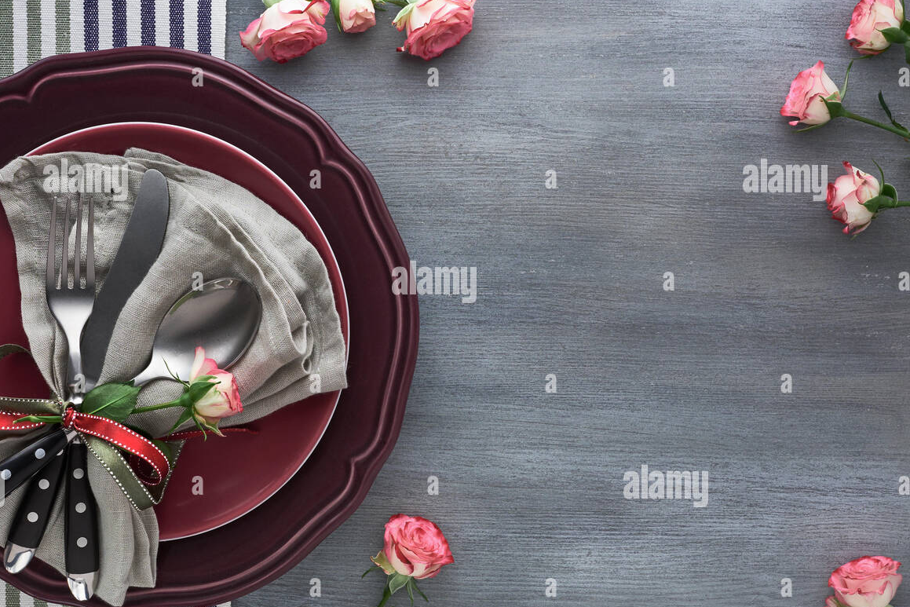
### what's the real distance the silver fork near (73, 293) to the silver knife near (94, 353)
3.5 centimetres

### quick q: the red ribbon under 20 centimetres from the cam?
no

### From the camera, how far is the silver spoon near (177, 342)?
46.7 centimetres

